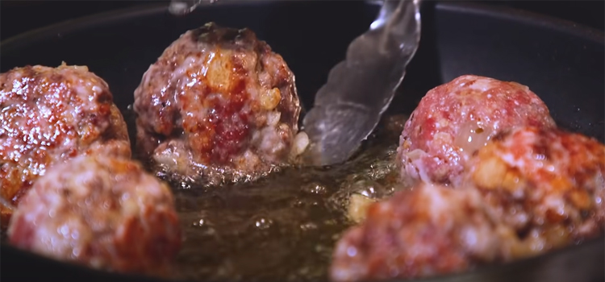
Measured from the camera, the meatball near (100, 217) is 0.239 meters away.
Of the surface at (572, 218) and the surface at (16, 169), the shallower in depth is the surface at (572, 218).
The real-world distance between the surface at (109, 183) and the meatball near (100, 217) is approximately 0.011 meters.
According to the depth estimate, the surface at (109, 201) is 0.243 meters from the camera.
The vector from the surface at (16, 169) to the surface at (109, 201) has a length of 0.076 meters.
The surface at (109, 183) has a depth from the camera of 0.247 meters.
